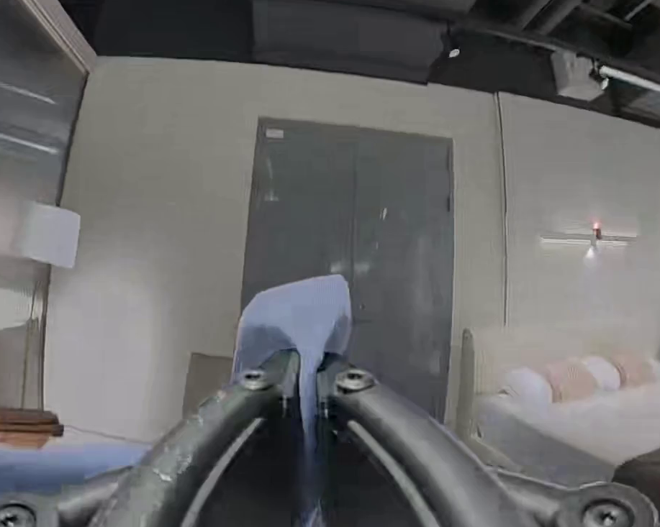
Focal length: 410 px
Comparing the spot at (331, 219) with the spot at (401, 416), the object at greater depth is the spot at (331, 219).
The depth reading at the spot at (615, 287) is 2.99 m.
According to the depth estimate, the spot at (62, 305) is 2.35 m from the camera.
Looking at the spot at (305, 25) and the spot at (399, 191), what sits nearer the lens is the spot at (305, 25).
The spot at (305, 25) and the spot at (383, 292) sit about 1.83 m from each other.
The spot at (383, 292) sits 2.76 m from the camera.
